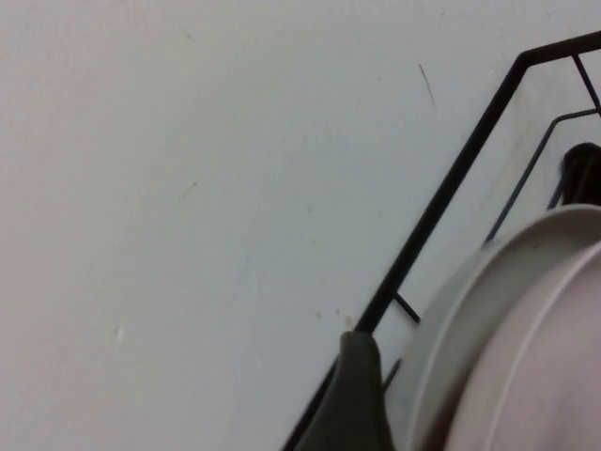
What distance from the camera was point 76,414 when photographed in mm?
232

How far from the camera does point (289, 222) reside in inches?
11.32

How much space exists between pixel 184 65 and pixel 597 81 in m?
0.358

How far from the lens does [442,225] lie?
0.346m

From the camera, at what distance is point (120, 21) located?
23.4cm

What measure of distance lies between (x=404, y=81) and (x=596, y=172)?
17.8 cm

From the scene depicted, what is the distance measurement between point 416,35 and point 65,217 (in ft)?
0.739

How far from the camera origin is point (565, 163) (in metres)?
0.425

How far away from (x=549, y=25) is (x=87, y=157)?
1.154 feet

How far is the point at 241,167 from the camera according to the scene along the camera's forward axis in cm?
26.9

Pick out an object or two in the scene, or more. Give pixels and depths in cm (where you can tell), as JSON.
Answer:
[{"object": "rack rail", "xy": [451, 179], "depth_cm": 34.8}, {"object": "plate", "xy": [554, 377]}]

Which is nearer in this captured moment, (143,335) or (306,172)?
(143,335)

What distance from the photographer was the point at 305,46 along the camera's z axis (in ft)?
0.946

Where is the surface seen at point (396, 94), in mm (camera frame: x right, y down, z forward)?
(58, -80, 328)

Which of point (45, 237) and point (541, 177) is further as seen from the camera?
point (541, 177)

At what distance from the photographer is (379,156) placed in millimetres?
322

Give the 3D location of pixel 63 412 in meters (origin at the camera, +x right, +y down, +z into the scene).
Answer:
(-0.093, 0.071, 0.229)
